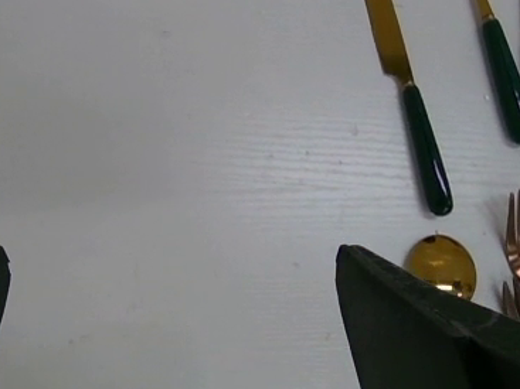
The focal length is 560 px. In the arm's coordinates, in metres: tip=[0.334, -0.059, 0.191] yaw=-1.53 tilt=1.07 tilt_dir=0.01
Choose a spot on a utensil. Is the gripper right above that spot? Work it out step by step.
Utensil: at (381, 16)
Where the gripper would land: (164, 280)
Error right in the picture ≈ 0.137 m
Error up in the picture ≈ 0.166 m
Picture right, in the arm's axes = (cos(yaw), sin(yaw)) = (cos(-1.53), sin(-1.53)) = (0.041, -0.999)
Picture up, in the arm's axes = (-sin(yaw), cos(yaw)) = (0.999, 0.041)
Move = error right × picture right + error up × picture up = 0.137 × (0.041, -0.999) + 0.166 × (0.999, 0.041) = (0.171, -0.130) m
New position = tip + move = (0.334, -0.059) + (0.171, -0.130) = (0.505, -0.189) m
Distance to move = √(0.171² + (-0.130)²) = 0.215 m
Lined up (within 0.02 m)? 0.215 ≥ 0.02, so no
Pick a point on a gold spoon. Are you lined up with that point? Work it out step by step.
Gold spoon: at (438, 259)
Where the gripper would land: (164, 280)
Error right in the picture ≈ 0.163 m
Error up in the picture ≈ 0.011 m
Picture right, in the arm's axes = (cos(yaw), sin(yaw)) = (cos(-1.53), sin(-1.53)) = (0.041, -0.999)
Picture up, in the arm's axes = (-sin(yaw), cos(yaw)) = (0.999, 0.041)
Move = error right × picture right + error up × picture up = 0.163 × (0.041, -0.999) + 0.011 × (0.999, 0.041) = (0.018, -0.162) m
New position = tip + move = (0.334, -0.059) + (0.018, -0.162) = (0.352, -0.221) m
Distance to move = √(0.018² + (-0.162)²) = 0.163 m
Lined up (within 0.02 m)? 0.163 ≥ 0.02, so no
